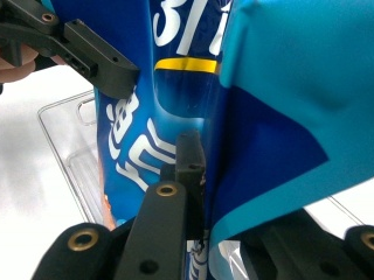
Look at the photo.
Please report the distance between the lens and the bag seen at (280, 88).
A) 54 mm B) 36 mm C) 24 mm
A) 54 mm
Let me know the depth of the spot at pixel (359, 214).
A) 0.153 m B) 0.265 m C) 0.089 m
B) 0.265 m
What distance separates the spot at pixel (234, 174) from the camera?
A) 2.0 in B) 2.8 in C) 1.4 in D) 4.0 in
B) 2.8 in
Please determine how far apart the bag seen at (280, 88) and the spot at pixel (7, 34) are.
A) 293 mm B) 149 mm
B) 149 mm
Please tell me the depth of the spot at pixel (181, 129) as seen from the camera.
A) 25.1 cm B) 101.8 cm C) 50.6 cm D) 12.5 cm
D) 12.5 cm
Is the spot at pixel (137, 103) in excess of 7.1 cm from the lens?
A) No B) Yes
B) Yes
